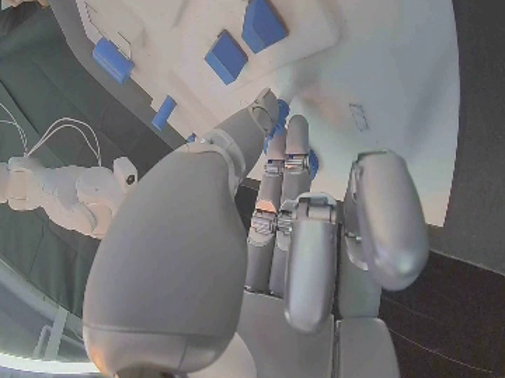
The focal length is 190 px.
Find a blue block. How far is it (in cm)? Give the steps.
Pixel: (226, 58)
Edges: (213, 45), (240, 72)
Size in pixels = sqrt((240 - 213)**2 + (72 - 45)**2) = 38 px
Actual size ~ 2.1 cm
Distance = focal length * actual size / size in pixels = 190 * 2.1 / 38 = 10.5 cm
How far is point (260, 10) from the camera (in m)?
0.073
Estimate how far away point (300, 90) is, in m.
0.115
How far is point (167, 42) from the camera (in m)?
0.151
